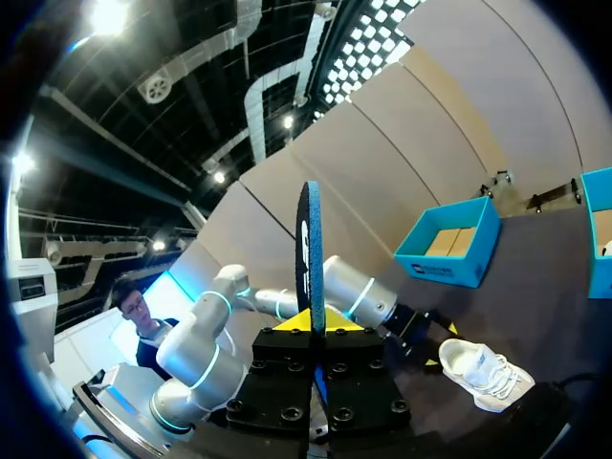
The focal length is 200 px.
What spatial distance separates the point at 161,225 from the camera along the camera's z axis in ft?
17.654

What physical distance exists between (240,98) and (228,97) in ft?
1.187

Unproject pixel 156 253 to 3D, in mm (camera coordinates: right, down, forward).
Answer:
(-5526, 638, 5153)

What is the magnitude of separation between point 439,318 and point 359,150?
71.41 inches

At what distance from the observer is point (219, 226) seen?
1727 mm

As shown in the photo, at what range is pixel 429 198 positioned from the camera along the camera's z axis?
197.6 centimetres

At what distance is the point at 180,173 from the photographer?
15.642ft

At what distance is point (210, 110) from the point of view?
152.52 inches

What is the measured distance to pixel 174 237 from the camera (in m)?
5.523

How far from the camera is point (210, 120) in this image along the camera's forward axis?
4.049 metres

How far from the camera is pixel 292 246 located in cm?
173.8

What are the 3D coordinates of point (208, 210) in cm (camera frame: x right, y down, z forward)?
(-381.4, -83.4, 617.7)

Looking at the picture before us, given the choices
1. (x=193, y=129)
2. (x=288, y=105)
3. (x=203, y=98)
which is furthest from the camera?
(x=288, y=105)

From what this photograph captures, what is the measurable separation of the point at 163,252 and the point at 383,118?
715.5 cm

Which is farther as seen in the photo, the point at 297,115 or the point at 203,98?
the point at 297,115

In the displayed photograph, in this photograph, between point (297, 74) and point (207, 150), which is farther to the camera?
point (207, 150)

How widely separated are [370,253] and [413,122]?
1.482 meters

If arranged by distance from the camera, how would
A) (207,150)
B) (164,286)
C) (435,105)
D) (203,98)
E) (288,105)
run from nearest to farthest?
(164,286) → (435,105) → (203,98) → (207,150) → (288,105)

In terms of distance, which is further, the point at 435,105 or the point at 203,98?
the point at 203,98

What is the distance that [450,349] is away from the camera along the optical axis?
32.9 centimetres

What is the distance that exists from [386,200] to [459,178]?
0.955 metres

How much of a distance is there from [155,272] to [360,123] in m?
7.271

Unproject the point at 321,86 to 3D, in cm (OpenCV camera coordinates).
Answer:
(6.2, -432.3, 471.2)
